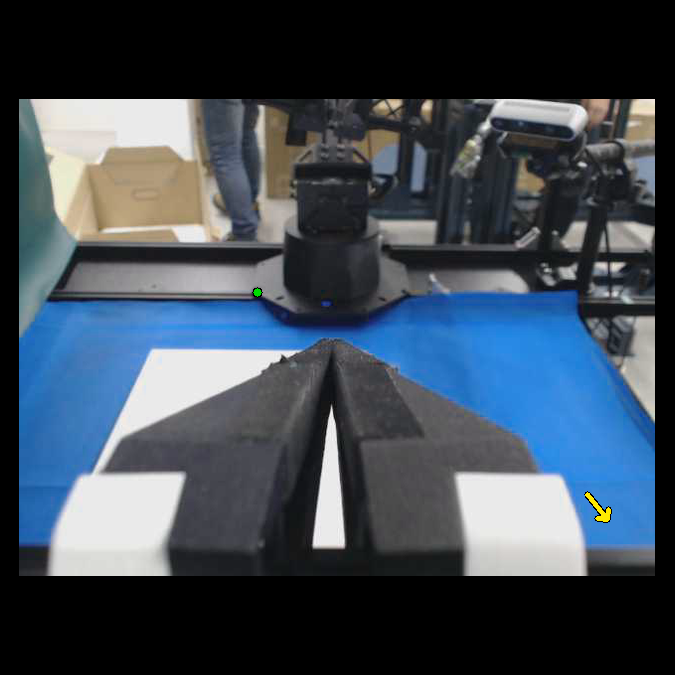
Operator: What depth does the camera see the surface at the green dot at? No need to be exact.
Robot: 779 millimeters
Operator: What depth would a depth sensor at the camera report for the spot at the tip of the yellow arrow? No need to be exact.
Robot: 88 millimeters
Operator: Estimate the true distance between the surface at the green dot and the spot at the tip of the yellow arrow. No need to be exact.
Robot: 706 millimeters
